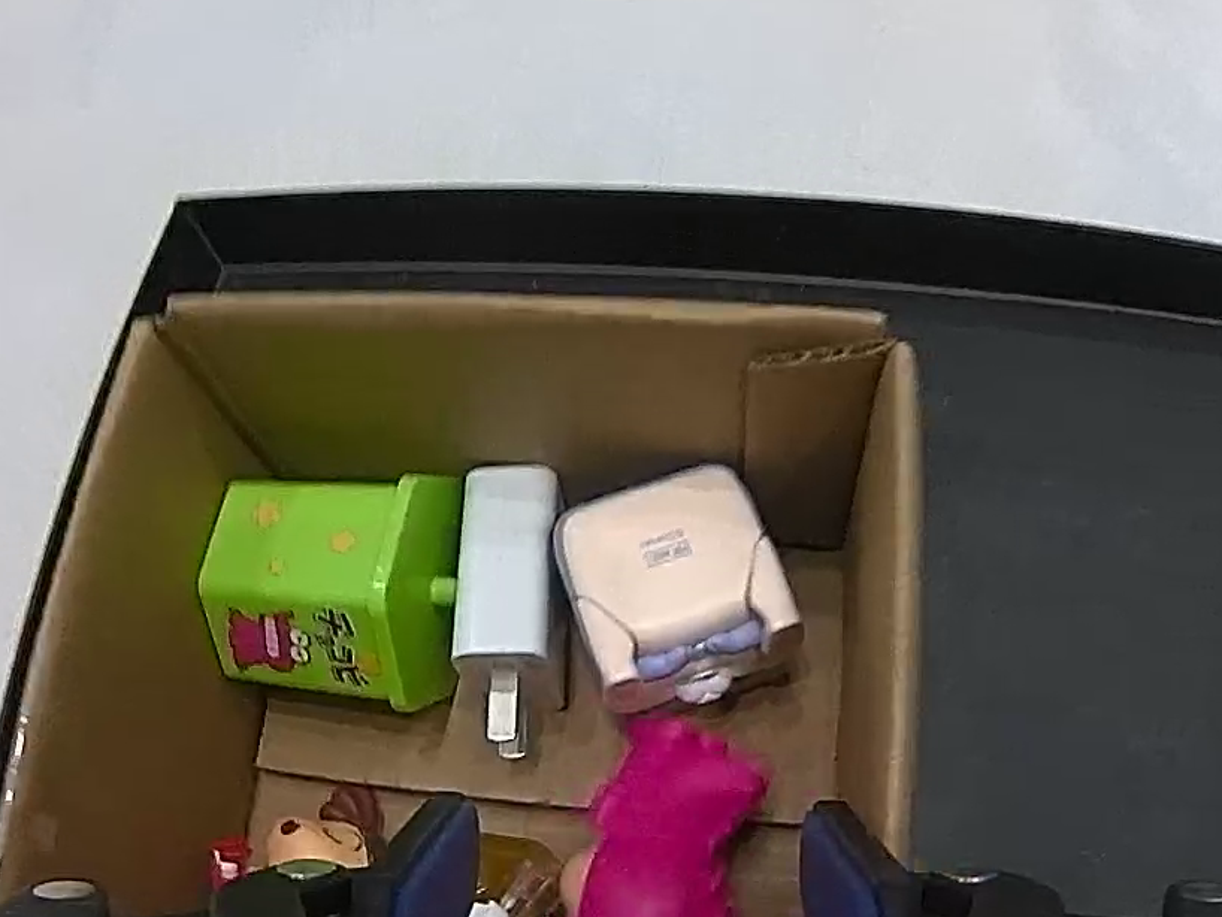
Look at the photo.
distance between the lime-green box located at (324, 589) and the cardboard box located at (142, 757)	53 mm
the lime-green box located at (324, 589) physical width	56 mm
